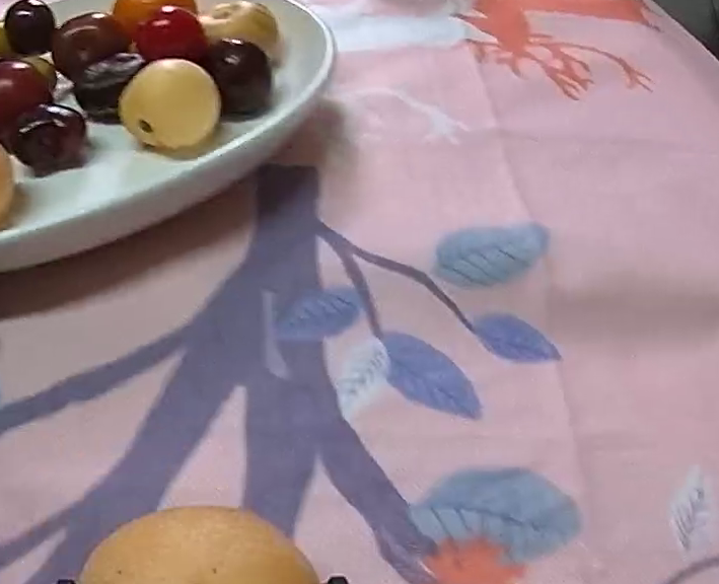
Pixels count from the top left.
Q: Tell me whether point [535, 503] is closer to the camera than point [326, 287].
A: Yes
Q: Tell me whether point [602, 453] is closer to the camera than point [235, 226].
A: Yes
Q: Tell me whether point [314, 263] is closer to the camera than point [64, 48].
A: Yes
Q: For this image, determine the depth of point [514, 368]. Use inches. A rough figure will do. Leave out the unit.
A: 7
Q: Give the 3D distance separating point [326, 287] and point [64, 48]. Use inches. A rough figure will do. Leave out the unit.
A: 8
